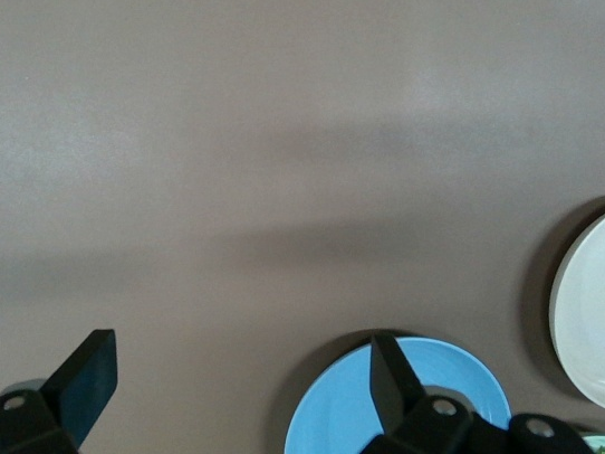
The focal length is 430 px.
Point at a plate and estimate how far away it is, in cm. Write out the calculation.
Position in the image: (586, 314)
Edge pixels: (587, 228), (587, 397)
Size in pixels = 397 - 228 = 169 px
Actual size ≈ 14.7 cm
Distance from the camera = focal length * actual size / size in pixels = 430 * 14.7 / 169 = 37.4 cm
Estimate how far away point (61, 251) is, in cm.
33.4
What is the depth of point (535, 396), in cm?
39.3
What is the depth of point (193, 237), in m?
0.34
